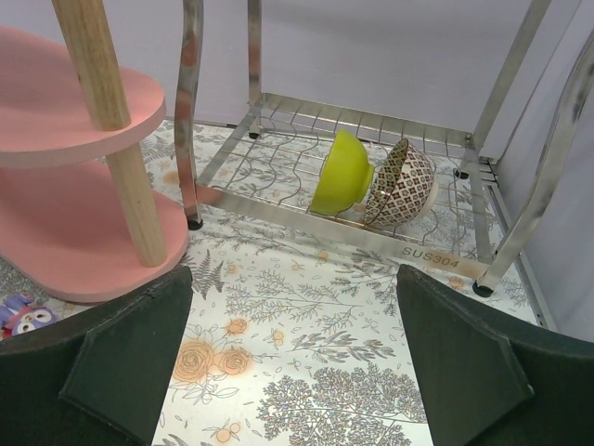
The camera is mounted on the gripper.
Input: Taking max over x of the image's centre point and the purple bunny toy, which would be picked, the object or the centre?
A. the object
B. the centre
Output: B
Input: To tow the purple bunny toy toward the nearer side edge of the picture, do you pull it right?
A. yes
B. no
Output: B
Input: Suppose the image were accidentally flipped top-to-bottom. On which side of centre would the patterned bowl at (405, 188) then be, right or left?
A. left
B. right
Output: B
